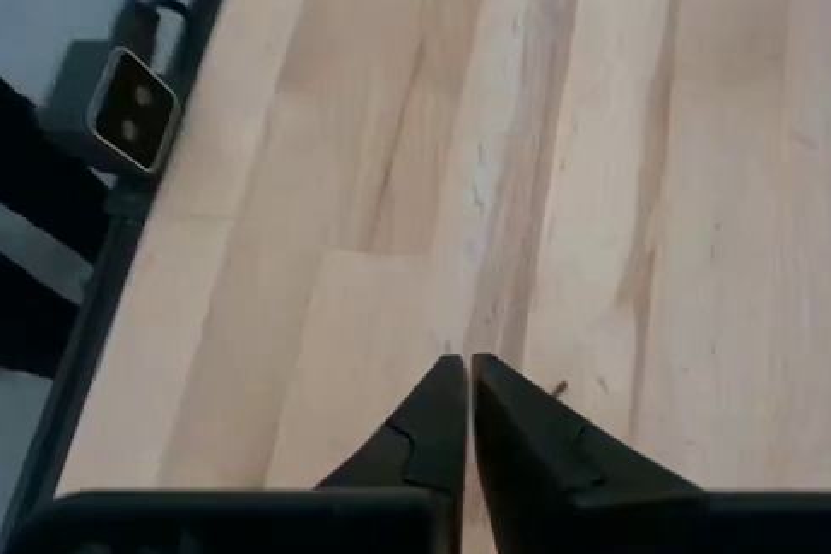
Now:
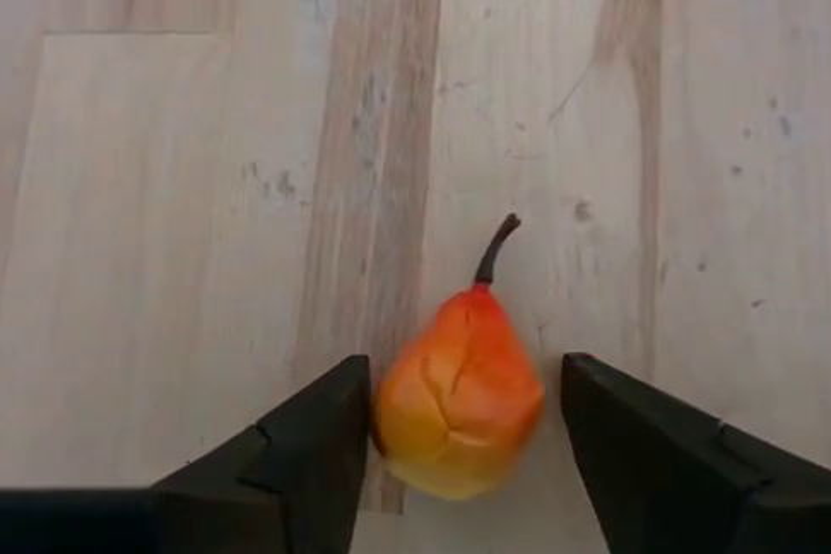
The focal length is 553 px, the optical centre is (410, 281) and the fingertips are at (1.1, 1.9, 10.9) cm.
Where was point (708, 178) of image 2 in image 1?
[670, 371]
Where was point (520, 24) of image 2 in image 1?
[578, 277]
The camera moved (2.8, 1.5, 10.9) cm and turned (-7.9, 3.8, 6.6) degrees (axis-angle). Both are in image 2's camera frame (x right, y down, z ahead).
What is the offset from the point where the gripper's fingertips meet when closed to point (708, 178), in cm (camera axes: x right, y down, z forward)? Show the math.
Same point in image 1: (670, 371)
Lens distortion: small
Corrected for the turn = (670, 371) rotated by (7.9, -3.8, -6.6) degrees = (628, 266)
Shift in y = 266 − 178 = 88 px
Pixels from centre = 266 − 281 = -15 px
Depth = (focal length × move down − pixels from centre × move ahead) / shift = (553 × 1.5 − (-15) × 10.9) / 88 = (829.5 − (-163.5)) / 88 = 993 / 88 = 11.3 cm
Right of the camera = (x − centre x) × depth / focal length = (708 − 410) × 11.3 / 553 = 6.1 cm
Down from the camera = (y − centre y) × depth / focal length = (178 − 281) × 11.3 / 553 = -2.1 cm
From the fingertips = (right, down, depth) − fingertips = (6.1, -2.1, 11.3) − (1.1, 1.9, 10.9) = (5.0, -4.0, 0.4) cm
Between the fingers? no
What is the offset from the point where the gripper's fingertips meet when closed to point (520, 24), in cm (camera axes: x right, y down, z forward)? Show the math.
Same point in image 1: (578, 277)
Lens distortion: small
Corrected for the turn = (578, 277) rotated by (7.9, -3.8, -6.6) degrees = (535, 184)
Shift in y = 184 − 24 = 160 px
Pixels from centre = 184 − 281 = -97 px
Depth = (focal length × move down − pixels from centre × move ahead) / shift = (553 × 1.5 − (-97) × 10.9) / 160 = (829.5 − (-1057.3)) / 160 = 1886.8 / 160 = 11.8 cm
Right of the camera = (x − centre x) × depth / focal length = (520 − 410) × 11.8 / 553 = 2.3 cm
Down from the camera = (y − centre y) × depth / focal length = (24 − 281) × 11.8 / 553 = -5.5 cm
From the fingertips = (right, down, depth) − fingertips = (2.3, -5.5, 11.8) − (1.1, 1.9, 10.9) = (1.2, -7.4, 0.9) cm
Between the fingers? no
